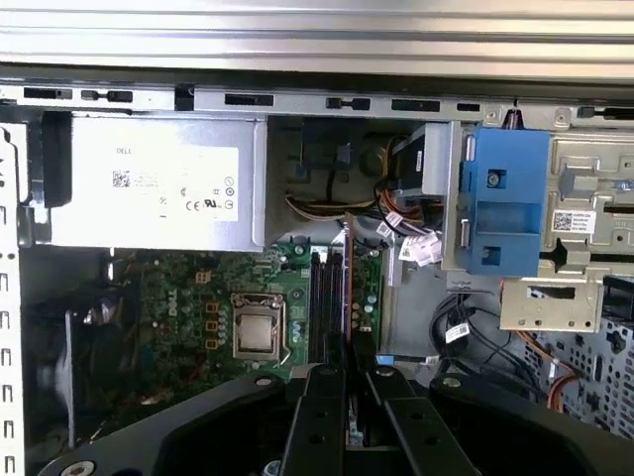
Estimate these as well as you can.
### Hey, how wide's the processor socket at (259, 312)?
Options: 72 mm | 33 mm | 48 mm | 106 mm
48 mm

### Camera distance of the circuit board at (225, 314)?
Options: 206 mm | 384 mm | 715 mm | 111 mm
384 mm

### What distance separates the processor socket at (259, 312) from the camera?
Options: 381 mm | 177 mm
381 mm

